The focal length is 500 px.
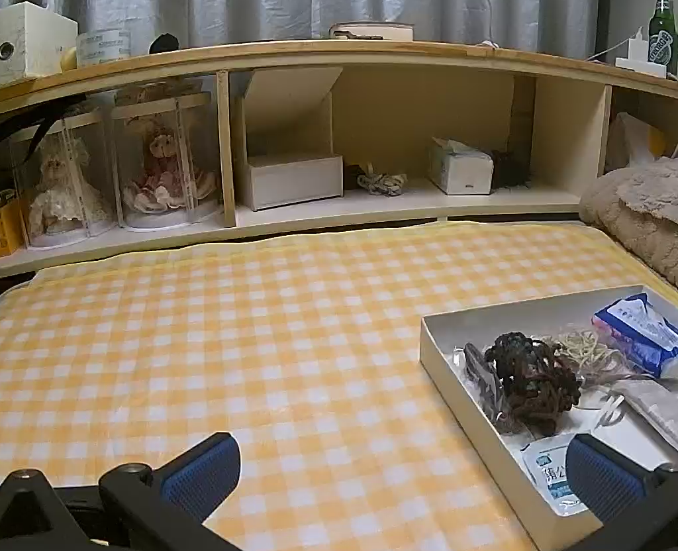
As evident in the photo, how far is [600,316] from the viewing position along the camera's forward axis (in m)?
0.50

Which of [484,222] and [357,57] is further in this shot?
[484,222]

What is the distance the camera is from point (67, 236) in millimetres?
764

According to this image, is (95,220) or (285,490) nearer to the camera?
(285,490)

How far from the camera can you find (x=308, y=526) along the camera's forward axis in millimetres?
326

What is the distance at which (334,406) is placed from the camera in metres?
0.45

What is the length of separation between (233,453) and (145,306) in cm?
51.2

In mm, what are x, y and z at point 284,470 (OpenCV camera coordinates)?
(-47, 157, 378)

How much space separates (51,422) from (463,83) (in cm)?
97.0

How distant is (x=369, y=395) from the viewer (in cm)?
46.2

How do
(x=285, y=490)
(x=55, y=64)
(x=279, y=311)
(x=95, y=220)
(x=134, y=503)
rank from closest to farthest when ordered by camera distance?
(x=134, y=503), (x=285, y=490), (x=279, y=311), (x=55, y=64), (x=95, y=220)

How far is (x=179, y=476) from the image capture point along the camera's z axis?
10.5 cm

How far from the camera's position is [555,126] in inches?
38.30

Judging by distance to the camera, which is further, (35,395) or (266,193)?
(266,193)

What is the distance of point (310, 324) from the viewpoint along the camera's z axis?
564 millimetres

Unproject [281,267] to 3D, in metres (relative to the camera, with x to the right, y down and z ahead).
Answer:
(-0.080, -0.012, 0.685)

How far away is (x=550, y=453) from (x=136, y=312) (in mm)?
493

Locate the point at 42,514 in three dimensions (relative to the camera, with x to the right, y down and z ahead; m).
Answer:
(-0.059, 0.043, 0.074)

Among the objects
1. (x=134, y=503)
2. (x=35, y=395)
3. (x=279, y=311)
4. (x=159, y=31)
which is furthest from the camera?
(x=159, y=31)

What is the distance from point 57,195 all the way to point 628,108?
4.258ft

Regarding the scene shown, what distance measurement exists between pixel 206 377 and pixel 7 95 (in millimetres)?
538

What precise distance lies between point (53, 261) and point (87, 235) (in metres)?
0.08

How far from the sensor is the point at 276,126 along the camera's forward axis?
90.7 cm
